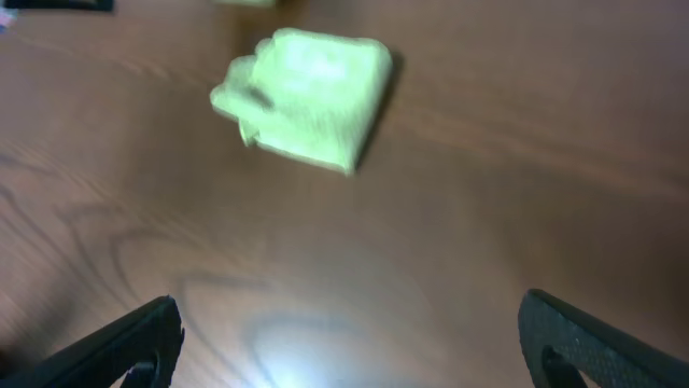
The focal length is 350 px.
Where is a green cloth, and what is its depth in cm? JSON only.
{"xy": [299, 92], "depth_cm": 34.6}
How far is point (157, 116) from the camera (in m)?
0.451
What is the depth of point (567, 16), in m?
0.334
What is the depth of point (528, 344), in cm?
8.7
